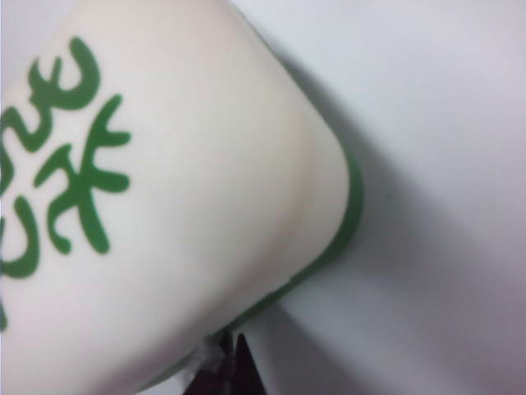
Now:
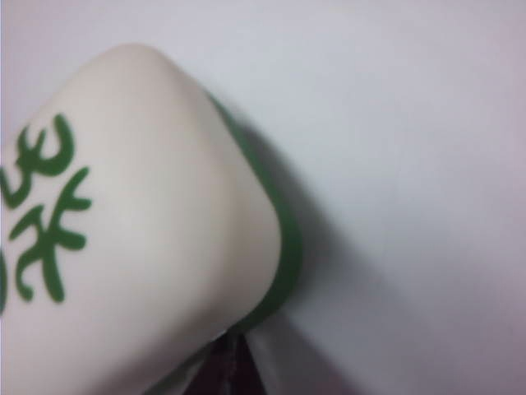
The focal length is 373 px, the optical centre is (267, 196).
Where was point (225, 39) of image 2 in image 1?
out of view
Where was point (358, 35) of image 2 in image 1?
out of view
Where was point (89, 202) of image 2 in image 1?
moved
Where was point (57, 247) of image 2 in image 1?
moved
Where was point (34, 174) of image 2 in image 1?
moved
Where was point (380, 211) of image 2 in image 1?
out of view
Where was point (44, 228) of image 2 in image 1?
moved
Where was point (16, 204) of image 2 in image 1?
moved
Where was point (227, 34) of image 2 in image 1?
out of view
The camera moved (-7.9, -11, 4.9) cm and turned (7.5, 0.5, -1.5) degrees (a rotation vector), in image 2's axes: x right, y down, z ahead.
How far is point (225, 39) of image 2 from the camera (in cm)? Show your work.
In image 1: out of view, so can't triangulate
Depth by eye ≈ 16.5 cm
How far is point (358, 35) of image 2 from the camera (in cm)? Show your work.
In image 1: out of view, so can't triangulate
Depth by eye ≈ 14.2 cm
